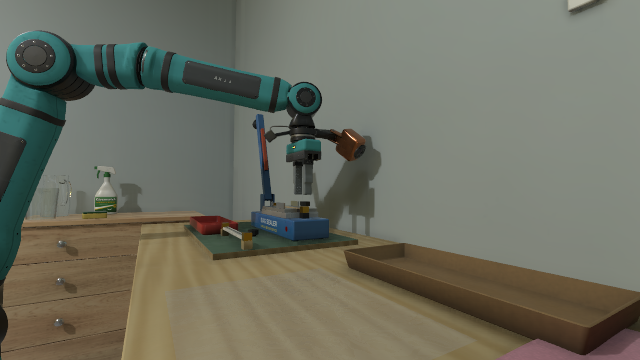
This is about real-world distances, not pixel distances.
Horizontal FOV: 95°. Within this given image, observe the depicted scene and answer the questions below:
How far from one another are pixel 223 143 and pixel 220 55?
625 millimetres

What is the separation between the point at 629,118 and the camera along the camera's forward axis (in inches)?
14.89

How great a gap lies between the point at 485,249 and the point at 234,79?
634mm

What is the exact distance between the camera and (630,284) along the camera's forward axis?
37.4cm

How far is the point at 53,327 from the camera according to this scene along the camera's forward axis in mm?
1299

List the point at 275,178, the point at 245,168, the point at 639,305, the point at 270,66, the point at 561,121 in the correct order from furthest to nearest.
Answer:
1. the point at 245,168
2. the point at 270,66
3. the point at 275,178
4. the point at 561,121
5. the point at 639,305

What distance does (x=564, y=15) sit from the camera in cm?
44.0

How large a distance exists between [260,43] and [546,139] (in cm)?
155.4

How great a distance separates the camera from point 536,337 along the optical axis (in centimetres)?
24.4

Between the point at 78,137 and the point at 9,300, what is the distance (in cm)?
87.4

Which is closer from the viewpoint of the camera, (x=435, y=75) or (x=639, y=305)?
(x=639, y=305)

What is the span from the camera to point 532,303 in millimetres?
319

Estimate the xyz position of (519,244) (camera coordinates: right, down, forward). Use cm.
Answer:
(32.9, 10.6, 48.6)

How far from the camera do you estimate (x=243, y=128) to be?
6.296 ft

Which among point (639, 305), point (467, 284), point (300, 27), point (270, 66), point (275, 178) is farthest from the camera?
point (270, 66)

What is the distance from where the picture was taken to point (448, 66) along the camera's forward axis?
610mm

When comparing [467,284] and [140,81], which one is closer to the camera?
[467,284]

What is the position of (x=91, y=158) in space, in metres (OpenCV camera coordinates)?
(-1.323, -0.125, 1.710)

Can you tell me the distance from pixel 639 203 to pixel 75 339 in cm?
191.9

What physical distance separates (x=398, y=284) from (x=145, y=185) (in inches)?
74.36

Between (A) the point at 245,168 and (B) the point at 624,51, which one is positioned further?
(A) the point at 245,168

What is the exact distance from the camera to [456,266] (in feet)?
1.474

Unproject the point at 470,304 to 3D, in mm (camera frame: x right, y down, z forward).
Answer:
(149, 123, 292)
